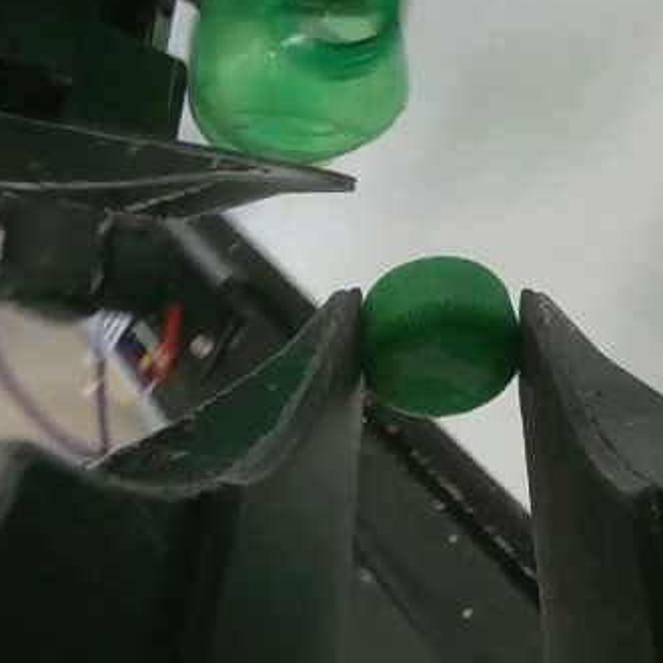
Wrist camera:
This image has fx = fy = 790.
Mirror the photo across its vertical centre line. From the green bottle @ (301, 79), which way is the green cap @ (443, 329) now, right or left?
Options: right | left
left
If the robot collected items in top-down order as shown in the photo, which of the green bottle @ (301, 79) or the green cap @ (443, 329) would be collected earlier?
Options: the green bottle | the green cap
the green bottle
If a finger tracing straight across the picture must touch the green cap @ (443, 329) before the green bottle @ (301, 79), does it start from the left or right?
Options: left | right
right
